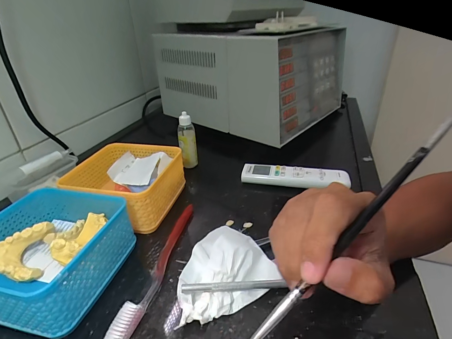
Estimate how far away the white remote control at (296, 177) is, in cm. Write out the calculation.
Edges: (241, 172), (351, 181)
Real span parallel to the image plane ~ 19.1 cm
Apparent span = sqrt((351 - 241)**2 + (181 - 172)**2) = 110 px
Focal length ~ 270 px
Depth = focal length * real span / apparent span = 270 * 19.1 / 110 = 46.9 cm
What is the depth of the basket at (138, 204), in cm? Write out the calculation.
Edges: (57, 184), (185, 184)
Real span parallel to the image plane ~ 18.6 cm
Apparent span = 185 - 57 = 128 px
Depth = focal length * real span / apparent span = 270 * 18.6 / 128 = 39.2 cm
